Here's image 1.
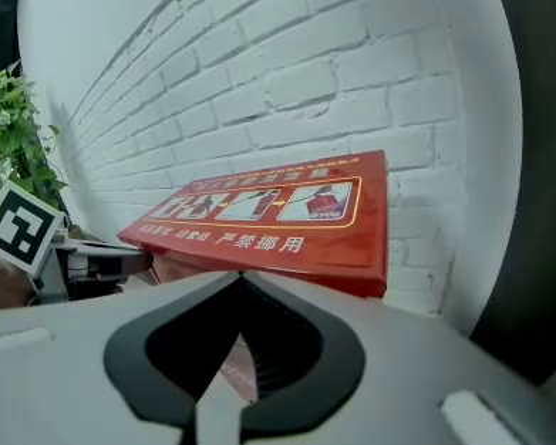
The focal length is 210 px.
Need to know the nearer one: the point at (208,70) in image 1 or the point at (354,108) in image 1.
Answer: point at (354,108) in image 1
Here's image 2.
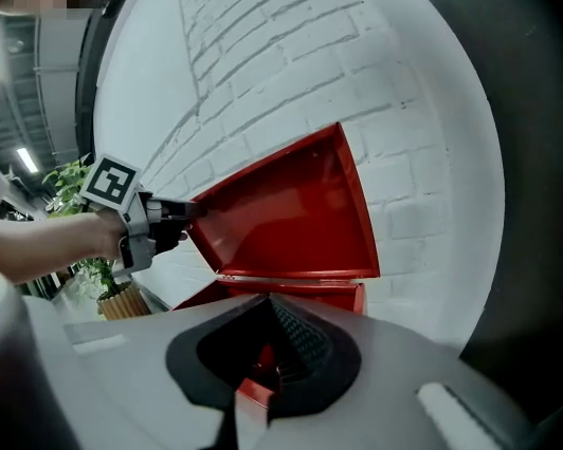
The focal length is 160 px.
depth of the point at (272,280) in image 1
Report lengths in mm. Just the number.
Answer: 105
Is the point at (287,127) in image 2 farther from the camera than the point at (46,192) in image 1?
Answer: no
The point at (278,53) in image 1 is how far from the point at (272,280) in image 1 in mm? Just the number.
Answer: 320
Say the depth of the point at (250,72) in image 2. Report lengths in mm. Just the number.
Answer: 212
